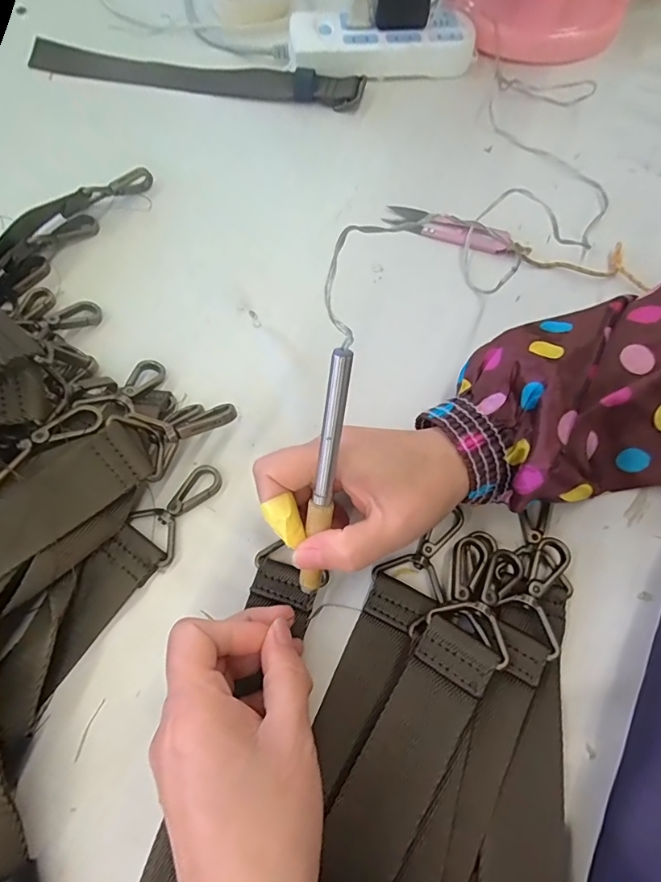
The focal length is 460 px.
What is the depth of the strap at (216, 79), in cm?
45.1
